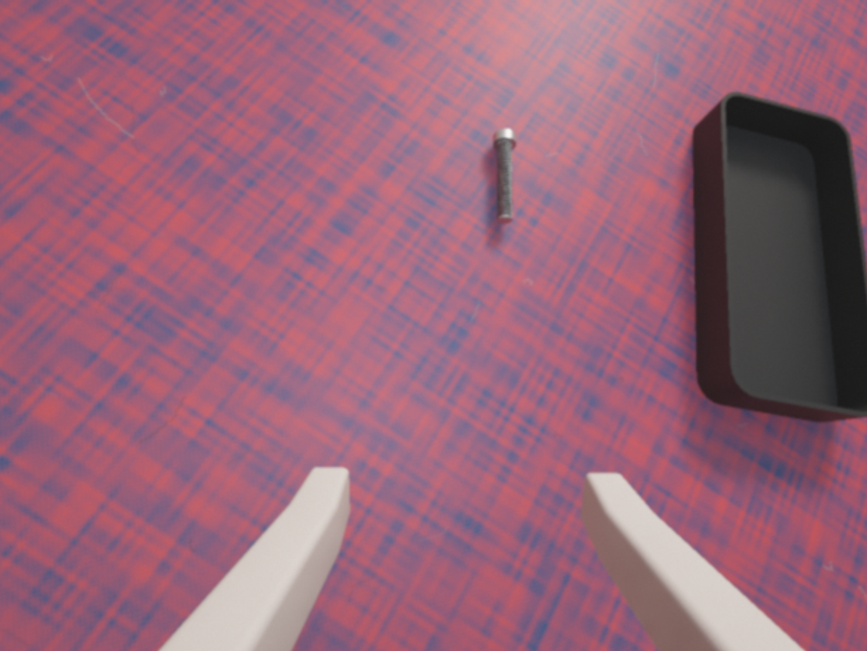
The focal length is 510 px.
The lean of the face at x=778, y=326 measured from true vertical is 90°.
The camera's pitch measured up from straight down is 20°.
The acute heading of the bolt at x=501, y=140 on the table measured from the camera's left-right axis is 88°.
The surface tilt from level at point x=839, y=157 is 90°.
